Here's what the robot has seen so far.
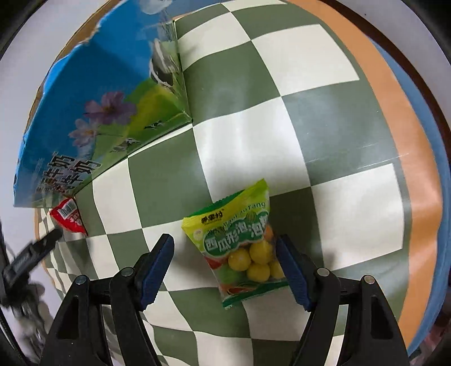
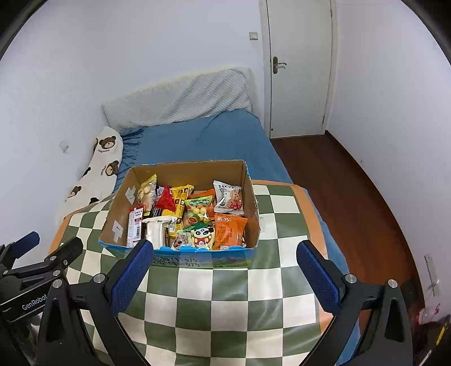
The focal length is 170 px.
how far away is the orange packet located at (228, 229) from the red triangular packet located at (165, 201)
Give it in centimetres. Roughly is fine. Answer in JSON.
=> {"result_cm": 17}
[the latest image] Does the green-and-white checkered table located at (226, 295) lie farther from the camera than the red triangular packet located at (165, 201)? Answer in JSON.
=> {"result": false}
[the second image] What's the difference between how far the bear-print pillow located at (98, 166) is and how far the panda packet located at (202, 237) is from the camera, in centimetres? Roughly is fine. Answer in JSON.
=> {"result_cm": 76}
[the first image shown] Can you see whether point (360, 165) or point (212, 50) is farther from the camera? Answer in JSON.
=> {"result": "point (212, 50)"}
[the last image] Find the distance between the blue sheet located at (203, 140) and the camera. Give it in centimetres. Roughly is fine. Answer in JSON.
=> {"result_cm": 130}
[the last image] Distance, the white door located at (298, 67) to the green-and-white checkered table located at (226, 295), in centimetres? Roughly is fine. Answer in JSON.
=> {"result_cm": 198}
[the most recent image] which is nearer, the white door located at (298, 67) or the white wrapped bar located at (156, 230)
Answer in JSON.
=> {"result": "white wrapped bar"}
